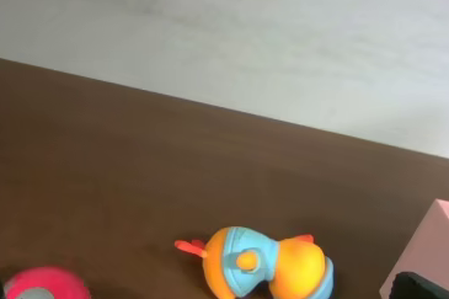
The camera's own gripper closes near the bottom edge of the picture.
To be level with the orange-and-blue duck toy, the gripper must still advance 15.0cm.
Relative to my fingers, the orange-and-blue duck toy is on my right.
